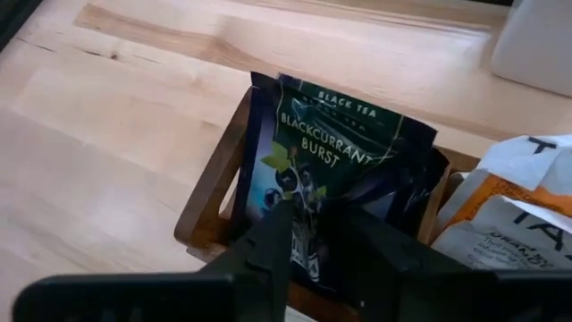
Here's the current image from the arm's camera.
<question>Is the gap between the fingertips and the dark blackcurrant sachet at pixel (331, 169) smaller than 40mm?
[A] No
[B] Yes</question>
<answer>B</answer>
